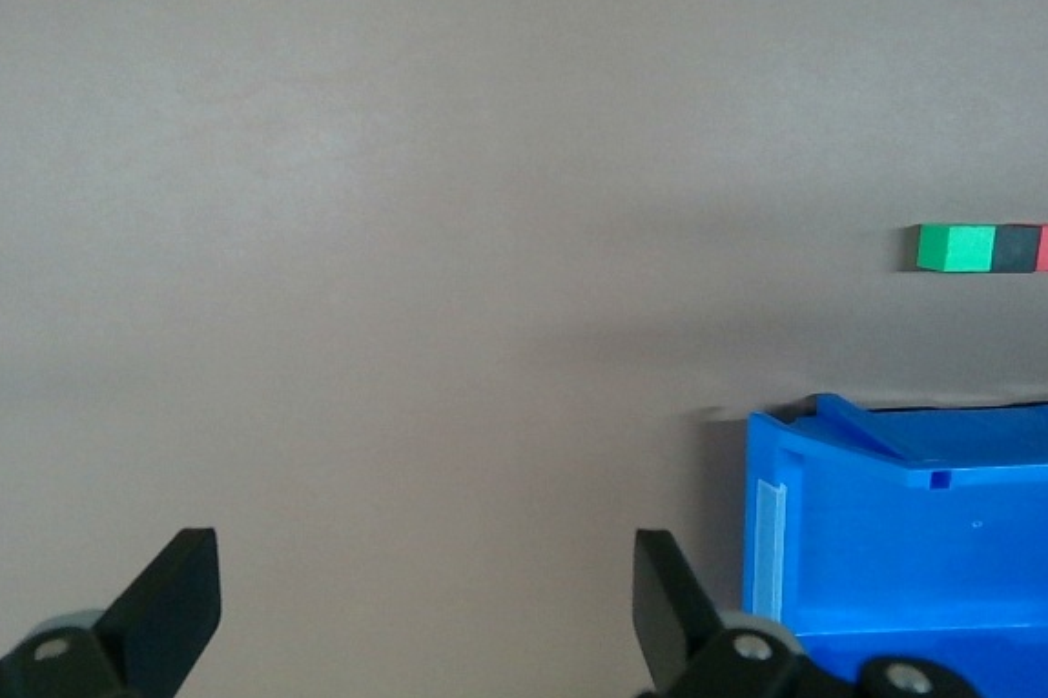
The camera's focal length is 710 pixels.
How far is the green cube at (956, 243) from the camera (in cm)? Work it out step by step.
True size ≈ 3.6 cm
Edges: (956, 225), (956, 272)
Size in pixels = 272 - 225 = 47 px
Depth = focal length × true size / size in pixels = 710 × 3.6 / 47 = 54.4 cm
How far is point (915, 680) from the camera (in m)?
0.094
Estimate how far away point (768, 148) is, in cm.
55.1
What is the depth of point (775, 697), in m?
0.094
